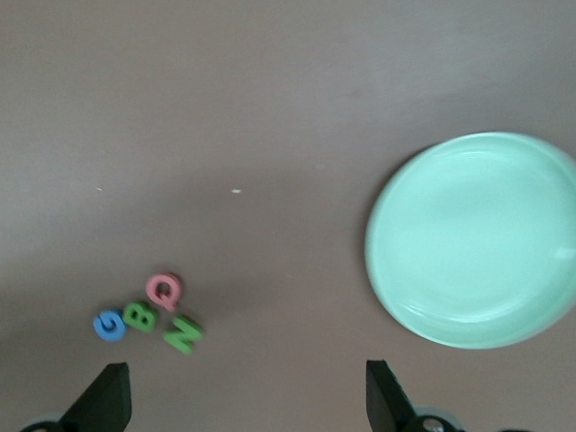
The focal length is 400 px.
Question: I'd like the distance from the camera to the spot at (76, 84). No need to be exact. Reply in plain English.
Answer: It's 362 mm away.

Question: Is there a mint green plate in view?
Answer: Yes.

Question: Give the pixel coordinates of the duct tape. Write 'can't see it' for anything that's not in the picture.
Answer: can't see it

